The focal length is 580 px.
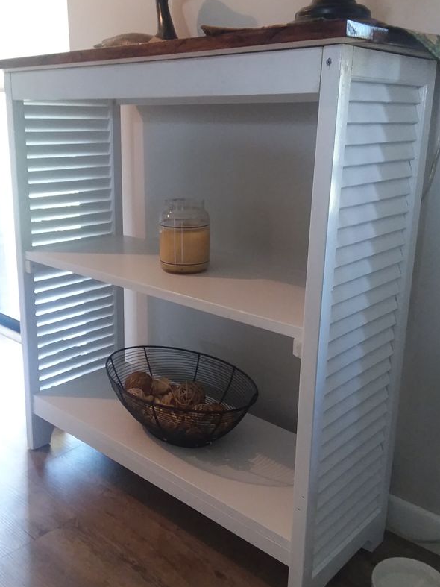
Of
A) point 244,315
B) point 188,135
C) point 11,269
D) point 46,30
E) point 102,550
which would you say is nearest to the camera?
point 244,315

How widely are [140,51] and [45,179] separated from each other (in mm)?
532

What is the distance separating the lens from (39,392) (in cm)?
143

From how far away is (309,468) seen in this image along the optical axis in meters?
0.88

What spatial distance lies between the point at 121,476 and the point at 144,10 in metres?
1.10

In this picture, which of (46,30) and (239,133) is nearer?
(239,133)

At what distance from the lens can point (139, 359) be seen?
60.9 inches

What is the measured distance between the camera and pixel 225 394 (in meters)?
1.33

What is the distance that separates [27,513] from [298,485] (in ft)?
2.10

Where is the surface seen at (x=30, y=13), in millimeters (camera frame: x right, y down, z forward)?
(-569, -842, 1719)

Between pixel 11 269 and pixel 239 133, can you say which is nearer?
pixel 239 133

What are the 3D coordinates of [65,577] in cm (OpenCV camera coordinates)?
(-28, 51, 107)

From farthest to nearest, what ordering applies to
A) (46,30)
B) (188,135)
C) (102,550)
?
(46,30)
(188,135)
(102,550)

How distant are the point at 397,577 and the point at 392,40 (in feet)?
2.94

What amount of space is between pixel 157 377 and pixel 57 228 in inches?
17.2

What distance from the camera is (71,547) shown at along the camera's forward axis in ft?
3.73

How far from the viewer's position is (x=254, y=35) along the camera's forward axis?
2.49 feet

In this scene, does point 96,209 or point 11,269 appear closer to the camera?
point 96,209

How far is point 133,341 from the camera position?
1.67m

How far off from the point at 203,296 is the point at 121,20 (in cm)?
84

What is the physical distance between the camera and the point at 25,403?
143cm

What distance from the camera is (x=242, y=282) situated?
1.08m

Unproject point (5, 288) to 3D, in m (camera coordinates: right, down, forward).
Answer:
(-0.86, -0.02, 2.31)
